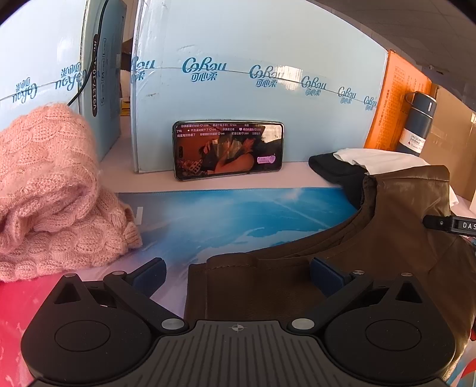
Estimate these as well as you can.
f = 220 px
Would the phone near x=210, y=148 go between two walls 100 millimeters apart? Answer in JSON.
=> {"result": true}
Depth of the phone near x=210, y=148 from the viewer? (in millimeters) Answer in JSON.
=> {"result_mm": 278}
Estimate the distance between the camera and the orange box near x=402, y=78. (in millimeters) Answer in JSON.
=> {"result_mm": 355}
